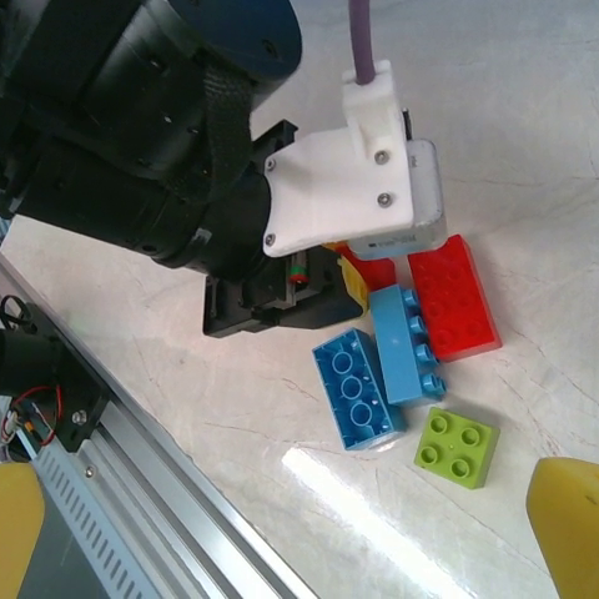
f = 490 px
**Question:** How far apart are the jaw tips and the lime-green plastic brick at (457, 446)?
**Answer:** 179 mm away.

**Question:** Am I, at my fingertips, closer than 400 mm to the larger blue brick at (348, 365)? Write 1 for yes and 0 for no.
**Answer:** 1

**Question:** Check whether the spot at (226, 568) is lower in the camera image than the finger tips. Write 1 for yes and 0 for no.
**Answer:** 1.

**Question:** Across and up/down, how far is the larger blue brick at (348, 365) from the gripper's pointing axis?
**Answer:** Move 42 mm right and 93 mm down.

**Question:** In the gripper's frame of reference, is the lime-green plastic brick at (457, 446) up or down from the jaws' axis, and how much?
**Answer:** You'd move 100 mm down.

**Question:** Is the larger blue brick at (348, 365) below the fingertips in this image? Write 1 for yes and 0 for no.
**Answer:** 0.

